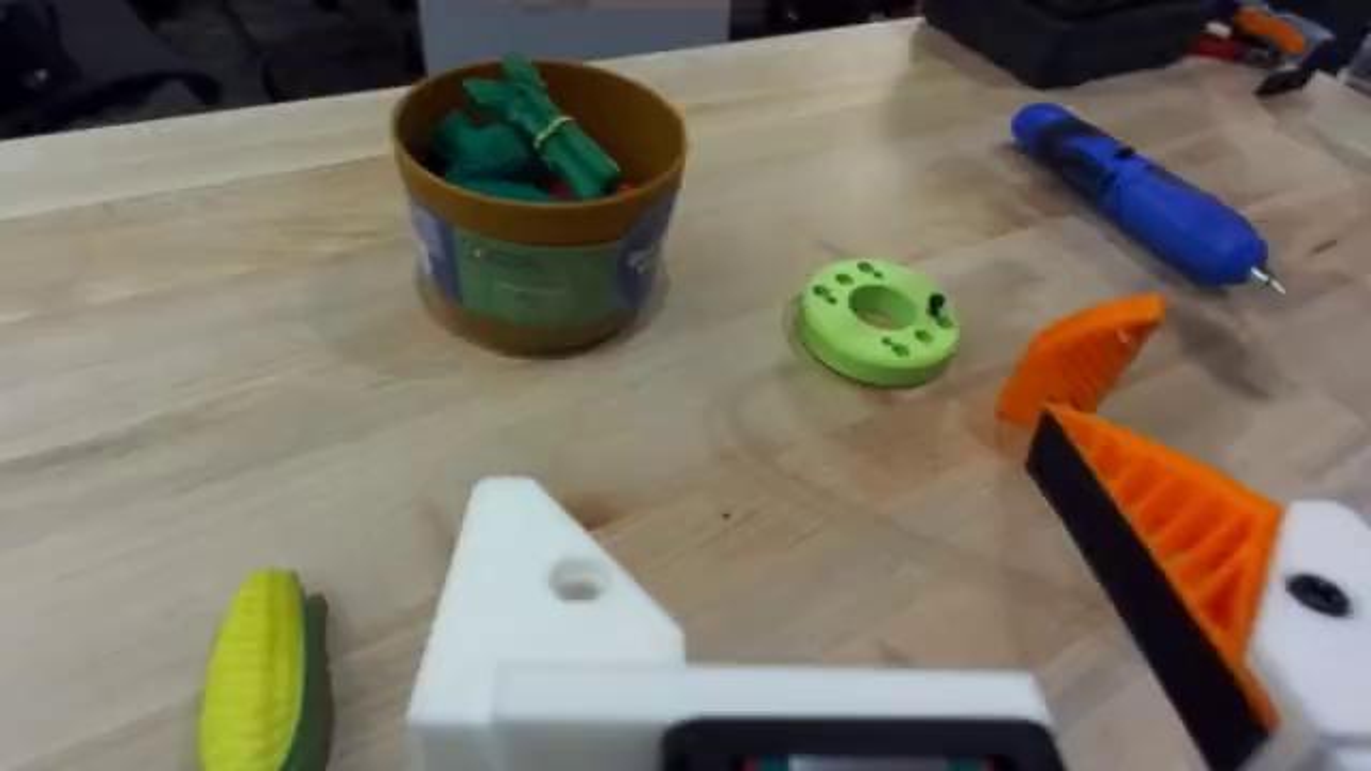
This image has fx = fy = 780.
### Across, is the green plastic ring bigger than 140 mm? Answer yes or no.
no

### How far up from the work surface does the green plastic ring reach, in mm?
23 mm

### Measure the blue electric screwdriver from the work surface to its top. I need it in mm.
43 mm

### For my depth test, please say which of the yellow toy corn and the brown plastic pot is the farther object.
the brown plastic pot

